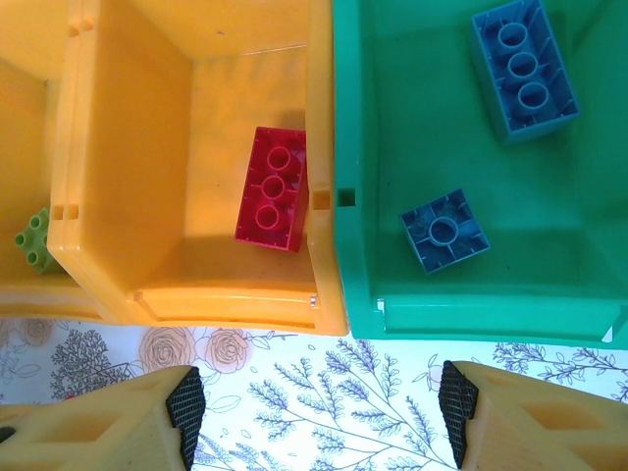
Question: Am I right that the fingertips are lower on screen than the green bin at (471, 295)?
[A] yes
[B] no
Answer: [A] yes

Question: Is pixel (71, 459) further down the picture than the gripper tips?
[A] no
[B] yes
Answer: [B] yes

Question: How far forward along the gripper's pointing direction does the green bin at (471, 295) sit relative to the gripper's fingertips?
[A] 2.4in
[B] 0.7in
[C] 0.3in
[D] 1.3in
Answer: [A] 2.4in

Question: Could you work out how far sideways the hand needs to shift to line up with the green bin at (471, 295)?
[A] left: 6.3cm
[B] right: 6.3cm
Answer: [B] right: 6.3cm

